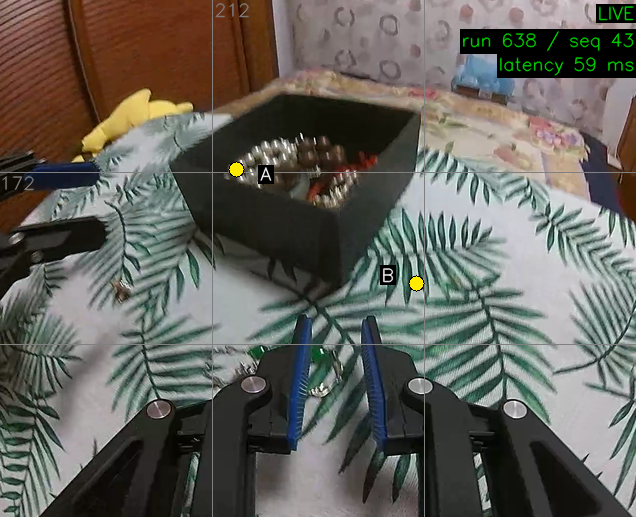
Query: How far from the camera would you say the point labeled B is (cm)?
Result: I'd estimate 17.0 cm.
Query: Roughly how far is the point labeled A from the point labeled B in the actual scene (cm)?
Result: Looks like 14.7 cm.
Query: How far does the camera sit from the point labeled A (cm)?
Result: Roughly 21.5 cm.
